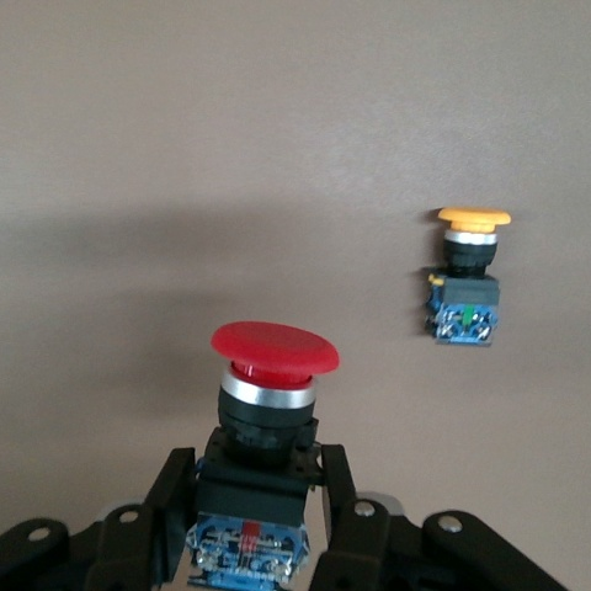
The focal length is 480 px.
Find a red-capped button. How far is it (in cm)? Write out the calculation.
Location: (273, 356)
Edges: (212, 345), (338, 366)
Span in pixels = √((338 − 212)² + (366 − 345)²) = 128 px
Actual span ≈ 3.8 cm
Depth = focal length × actual span ÷ span in pixels = 480 × 3.8 ÷ 128 = 14.2 cm
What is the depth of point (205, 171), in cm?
28.5
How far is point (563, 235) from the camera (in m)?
0.290
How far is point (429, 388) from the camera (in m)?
0.312
